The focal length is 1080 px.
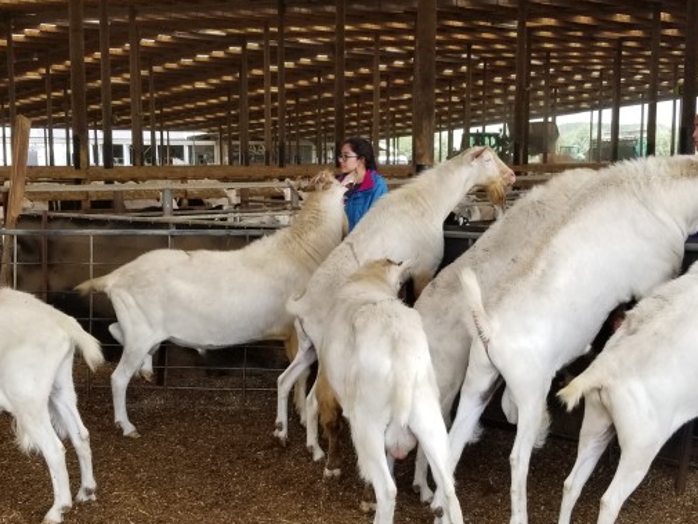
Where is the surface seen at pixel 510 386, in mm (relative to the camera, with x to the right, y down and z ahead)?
(801, 617, 5288)

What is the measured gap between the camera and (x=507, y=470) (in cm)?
652

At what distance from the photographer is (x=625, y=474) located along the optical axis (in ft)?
15.6

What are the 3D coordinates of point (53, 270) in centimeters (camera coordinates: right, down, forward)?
(-250, 8, 924)

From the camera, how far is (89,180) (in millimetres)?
15739

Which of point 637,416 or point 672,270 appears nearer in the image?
point 637,416

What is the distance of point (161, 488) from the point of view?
6.18 metres

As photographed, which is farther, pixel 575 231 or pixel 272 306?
pixel 272 306

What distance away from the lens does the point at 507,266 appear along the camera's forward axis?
18.8ft

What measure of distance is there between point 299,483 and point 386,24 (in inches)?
961

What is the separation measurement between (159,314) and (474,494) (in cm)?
262

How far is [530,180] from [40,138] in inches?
1530

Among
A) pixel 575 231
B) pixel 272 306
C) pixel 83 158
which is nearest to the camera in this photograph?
pixel 575 231

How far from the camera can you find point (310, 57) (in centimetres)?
3793

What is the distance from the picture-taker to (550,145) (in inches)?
1341

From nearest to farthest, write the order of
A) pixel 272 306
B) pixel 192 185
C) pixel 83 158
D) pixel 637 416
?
pixel 637 416
pixel 272 306
pixel 192 185
pixel 83 158

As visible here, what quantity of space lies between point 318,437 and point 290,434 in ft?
1.22

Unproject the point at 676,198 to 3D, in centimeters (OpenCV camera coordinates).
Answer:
(178, -34, 585)

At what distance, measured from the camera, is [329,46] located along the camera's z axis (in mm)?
34980

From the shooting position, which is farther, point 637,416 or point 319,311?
point 319,311

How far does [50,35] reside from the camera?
34.9 meters

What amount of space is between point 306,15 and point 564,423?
21939 mm

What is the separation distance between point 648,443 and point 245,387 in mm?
4349
